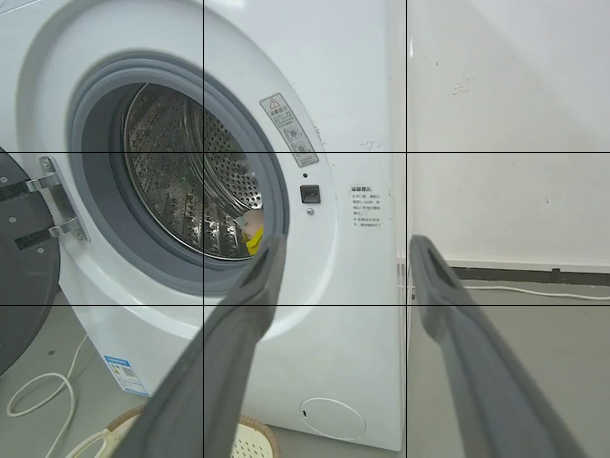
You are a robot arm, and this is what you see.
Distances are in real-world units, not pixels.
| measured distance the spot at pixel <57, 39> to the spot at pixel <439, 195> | 796 millimetres |
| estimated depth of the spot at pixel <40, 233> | 495 millimetres |
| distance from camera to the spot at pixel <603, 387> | 538 millimetres |
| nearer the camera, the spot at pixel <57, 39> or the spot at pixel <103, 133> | the spot at pixel <57, 39> |
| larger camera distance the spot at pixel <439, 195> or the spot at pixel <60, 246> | the spot at pixel <439, 195> |
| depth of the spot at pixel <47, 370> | 879 millimetres |
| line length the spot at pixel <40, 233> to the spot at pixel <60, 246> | 66 millimetres |
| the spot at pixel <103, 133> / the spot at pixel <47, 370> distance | 759 millimetres |
